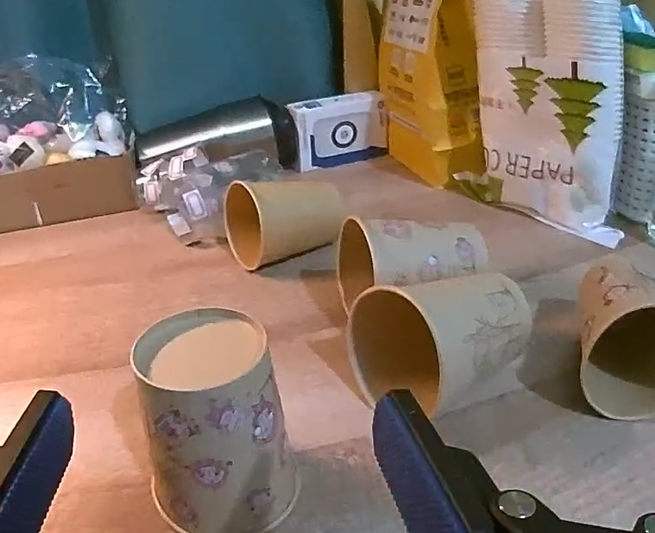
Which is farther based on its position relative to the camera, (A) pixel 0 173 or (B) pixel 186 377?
(A) pixel 0 173

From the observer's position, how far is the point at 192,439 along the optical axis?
0.180 m

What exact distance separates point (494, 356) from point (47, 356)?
27.7cm

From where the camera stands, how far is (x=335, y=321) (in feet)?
1.158

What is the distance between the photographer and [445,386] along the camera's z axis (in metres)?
0.232

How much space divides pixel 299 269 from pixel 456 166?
224 mm

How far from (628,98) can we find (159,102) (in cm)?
49.1

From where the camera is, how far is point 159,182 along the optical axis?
46.7 cm

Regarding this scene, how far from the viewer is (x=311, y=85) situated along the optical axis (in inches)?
24.29

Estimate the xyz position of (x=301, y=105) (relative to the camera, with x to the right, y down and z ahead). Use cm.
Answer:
(-2.6, -18.3, 58.9)

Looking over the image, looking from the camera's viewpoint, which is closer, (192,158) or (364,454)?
(364,454)

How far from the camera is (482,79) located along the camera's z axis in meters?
0.457

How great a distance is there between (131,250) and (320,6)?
14.22 inches

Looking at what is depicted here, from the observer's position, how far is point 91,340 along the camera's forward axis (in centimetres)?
33.4

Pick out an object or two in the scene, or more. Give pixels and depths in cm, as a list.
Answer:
- cup [216, 432]: 18.1 cm
- wooden table [76, 295]: 38.7 cm

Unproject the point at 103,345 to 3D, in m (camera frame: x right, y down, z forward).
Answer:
(-0.148, 0.053, 0.330)

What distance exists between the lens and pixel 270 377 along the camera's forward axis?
0.200 meters

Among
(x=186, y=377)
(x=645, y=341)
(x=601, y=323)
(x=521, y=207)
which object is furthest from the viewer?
(x=521, y=207)
